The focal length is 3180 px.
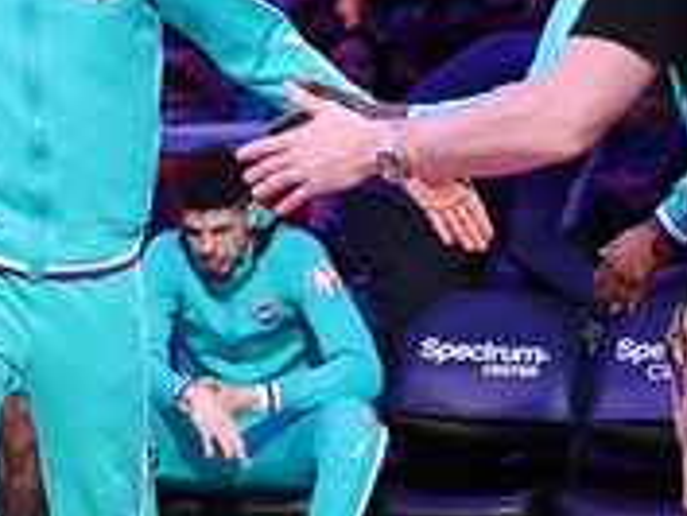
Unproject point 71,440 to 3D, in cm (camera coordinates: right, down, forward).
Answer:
(-64, 43, 747)

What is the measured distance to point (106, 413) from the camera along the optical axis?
24.5ft

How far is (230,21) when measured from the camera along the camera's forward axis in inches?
294

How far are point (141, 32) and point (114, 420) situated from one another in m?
0.93

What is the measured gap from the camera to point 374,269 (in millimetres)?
10535

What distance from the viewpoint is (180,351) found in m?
9.83

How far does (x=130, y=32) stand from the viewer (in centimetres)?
753

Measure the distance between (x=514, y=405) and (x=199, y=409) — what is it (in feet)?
3.56

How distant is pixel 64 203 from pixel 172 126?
3.37 metres

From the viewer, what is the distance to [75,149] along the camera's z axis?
24.5ft

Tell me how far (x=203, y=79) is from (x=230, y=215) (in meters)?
1.98

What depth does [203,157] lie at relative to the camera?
9.68 m

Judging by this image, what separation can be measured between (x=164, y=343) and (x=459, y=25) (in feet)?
6.89

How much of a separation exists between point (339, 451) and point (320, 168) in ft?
16.8

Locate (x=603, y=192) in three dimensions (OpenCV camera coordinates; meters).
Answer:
(0.83, -0.21, 10.28)

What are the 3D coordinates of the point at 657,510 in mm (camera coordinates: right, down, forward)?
(914, 737, 9476)

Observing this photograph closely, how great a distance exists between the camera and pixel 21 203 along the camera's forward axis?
742 centimetres

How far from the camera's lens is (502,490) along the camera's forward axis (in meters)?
9.91
